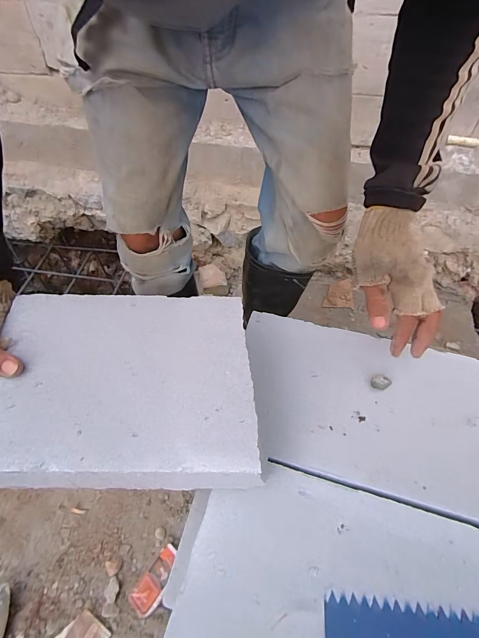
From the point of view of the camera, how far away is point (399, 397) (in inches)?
16.84

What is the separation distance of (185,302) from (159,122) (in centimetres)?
23.6

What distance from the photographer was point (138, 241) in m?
0.505

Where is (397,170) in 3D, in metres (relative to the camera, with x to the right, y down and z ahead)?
(0.167, -0.158, 0.359)

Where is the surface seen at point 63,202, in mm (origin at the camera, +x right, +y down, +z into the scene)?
(-715, -471, 1372)

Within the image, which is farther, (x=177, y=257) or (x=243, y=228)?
(x=243, y=228)

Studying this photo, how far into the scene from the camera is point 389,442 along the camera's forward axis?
40.8cm

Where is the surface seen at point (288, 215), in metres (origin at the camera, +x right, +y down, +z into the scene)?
(0.074, -0.155, 0.507)

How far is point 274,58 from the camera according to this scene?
41.6 cm

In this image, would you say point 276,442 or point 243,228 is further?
point 243,228

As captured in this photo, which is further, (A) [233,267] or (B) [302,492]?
(A) [233,267]

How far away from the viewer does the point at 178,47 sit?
40.8cm

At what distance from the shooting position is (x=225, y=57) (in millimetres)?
414

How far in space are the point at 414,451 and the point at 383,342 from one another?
0.142 meters

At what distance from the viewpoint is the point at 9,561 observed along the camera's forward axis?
2.304 ft

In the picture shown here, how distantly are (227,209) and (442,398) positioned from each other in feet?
3.540

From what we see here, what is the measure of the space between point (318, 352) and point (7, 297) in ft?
1.307

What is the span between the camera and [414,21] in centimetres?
32.2

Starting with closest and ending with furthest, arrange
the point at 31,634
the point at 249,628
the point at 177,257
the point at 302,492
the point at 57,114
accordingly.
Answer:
the point at 249,628, the point at 302,492, the point at 177,257, the point at 31,634, the point at 57,114

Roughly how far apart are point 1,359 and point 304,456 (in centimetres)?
34.9

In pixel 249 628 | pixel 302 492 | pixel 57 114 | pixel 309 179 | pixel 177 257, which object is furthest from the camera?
pixel 57 114

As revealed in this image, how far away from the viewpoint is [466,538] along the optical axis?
1.147ft

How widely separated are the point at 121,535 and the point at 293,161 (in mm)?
791
